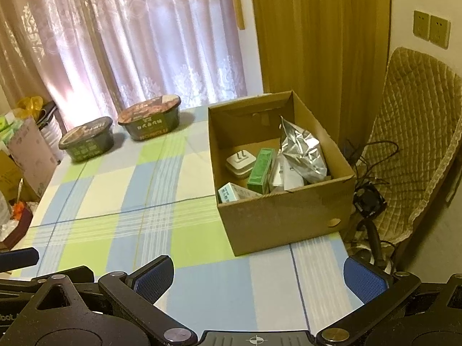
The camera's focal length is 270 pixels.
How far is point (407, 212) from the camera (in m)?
0.80
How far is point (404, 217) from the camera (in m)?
0.82
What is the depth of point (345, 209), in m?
0.43
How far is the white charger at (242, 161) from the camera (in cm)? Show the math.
Actual size ≈ 6.6 cm
Endpoints: (231, 173), (251, 153)
Apparent size = √((251 − 231)² + (173 − 153)²) = 28 px
Distance = focal length × actual size / apparent size = 270 × 6.6 / 28 = 63.6 cm
